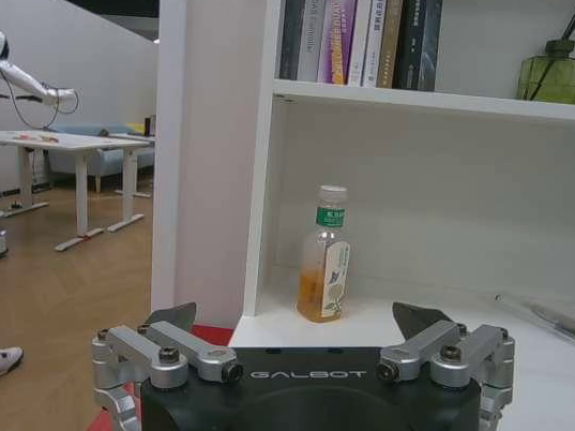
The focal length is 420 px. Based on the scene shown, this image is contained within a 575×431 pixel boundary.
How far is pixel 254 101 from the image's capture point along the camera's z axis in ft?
2.673

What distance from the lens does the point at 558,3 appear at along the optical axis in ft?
2.363

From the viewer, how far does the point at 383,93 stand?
21.79 inches

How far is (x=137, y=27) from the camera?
5.727 meters

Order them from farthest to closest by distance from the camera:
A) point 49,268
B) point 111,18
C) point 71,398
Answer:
1. point 111,18
2. point 49,268
3. point 71,398

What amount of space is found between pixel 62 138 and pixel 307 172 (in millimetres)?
3258

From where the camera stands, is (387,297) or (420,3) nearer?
(420,3)

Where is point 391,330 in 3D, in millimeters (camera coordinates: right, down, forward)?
(156, 174, 641)

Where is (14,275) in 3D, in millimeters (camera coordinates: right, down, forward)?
(-1668, 364, 2506)

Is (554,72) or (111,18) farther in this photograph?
(111,18)

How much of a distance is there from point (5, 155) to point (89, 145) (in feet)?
5.862

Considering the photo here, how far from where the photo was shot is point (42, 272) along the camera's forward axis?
258.4 centimetres

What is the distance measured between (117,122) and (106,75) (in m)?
0.690

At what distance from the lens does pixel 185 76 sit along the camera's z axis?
816 mm

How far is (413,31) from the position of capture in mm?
579

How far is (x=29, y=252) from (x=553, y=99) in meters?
3.168

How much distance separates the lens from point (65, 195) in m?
4.666

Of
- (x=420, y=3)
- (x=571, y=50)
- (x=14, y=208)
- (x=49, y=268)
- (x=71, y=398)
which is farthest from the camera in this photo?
(x=14, y=208)

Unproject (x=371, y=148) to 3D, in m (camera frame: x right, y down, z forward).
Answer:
(0.157, -0.126, 0.802)

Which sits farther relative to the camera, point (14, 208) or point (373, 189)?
point (14, 208)

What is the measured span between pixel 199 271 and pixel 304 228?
0.820 feet

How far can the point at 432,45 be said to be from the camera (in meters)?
0.686

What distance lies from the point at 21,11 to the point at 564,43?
203.44 inches
